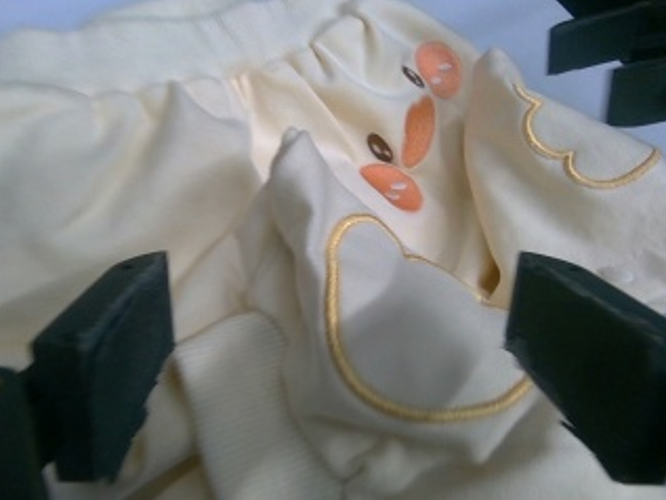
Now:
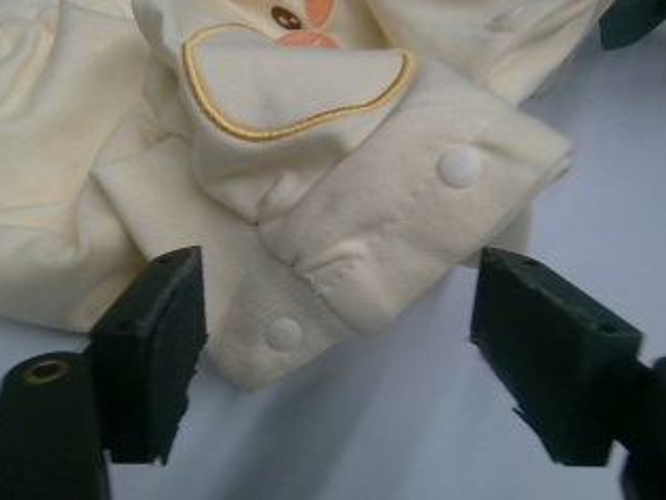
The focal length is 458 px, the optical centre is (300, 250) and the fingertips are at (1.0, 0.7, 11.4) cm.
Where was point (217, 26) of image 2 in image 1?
[356, 215]
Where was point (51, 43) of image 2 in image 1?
[151, 137]
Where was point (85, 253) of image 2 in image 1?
[150, 470]
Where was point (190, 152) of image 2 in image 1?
[284, 351]
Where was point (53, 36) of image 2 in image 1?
[155, 129]
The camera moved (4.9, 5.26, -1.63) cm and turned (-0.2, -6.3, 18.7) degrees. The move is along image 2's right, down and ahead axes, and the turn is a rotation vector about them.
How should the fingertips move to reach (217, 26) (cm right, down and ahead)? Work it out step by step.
Match in image 1: (356, 215)
Lens distortion: small
Corrected for the turn = (356, 215) rotated by (0.2, 6.3, -18.7) degrees = (392, 188)
Disparity in x = 392 - 217 = 175 px
Pixels from centre = 392 - 300 = 92 px
Depth = (focal length · move right - pixels from centre · move ahead) / disparity = (458 · 4.9 - 92 · (-1.63)) / 175 = (2244.2 - (-149.96)) / 175 = 2394.16 / 175 = 13.7 cm
Right of the camera = (x - centre x) · depth / focal length = (217 - 300) · 13.7 / 458 = -2.5 cm
Down from the camera = (y - centre y) · depth / focal length = (26 - 250) · 13.7 / 458 = -6.7 cm
From the fingertips = (right, down, depth) - fingertips = (-2.5, -6.7, 13.7) - (1.0, 0.7, 11.4) = (-3.5, -7.4, 2.3) cm
If I closed now, would that point be between the fingertips? no
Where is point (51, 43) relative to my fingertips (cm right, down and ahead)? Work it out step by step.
Match in image 1: (151, 137)
Lens distortion: small
Corrected for the turn = (151, 137) rotated by (0.2, 6.3, -18.7) degrees = (177, 183)
Disparity in y = 183 - 43 = 140 px
Pixels from centre = 183 - 250 = -67 px
Depth = (focal length · move down - pixels from centre · move ahead) / disparity = (458 · 5.26 - (-67) · (-1.63)) / 140 = (2409.08 - 109.21) / 140 = 2299.87 / 140 = 16.4 cm
Right of the camera = (x - centre x) · depth / focal length = (51 - 300) · 16.4 / 458 = -8.9 cm
Down from the camera = (y - centre y) · depth / focal length = (43 - 250) · 16.4 / 458 = -7.4 cm
From the fingertips = (right, down, depth) - fingertips = (-8.9, -7.4, 16.4) - (1.0, 0.7, 11.4) = (-9.9, -8.1, 5.0) cm
If I closed now, would that point be between the fingertips? no
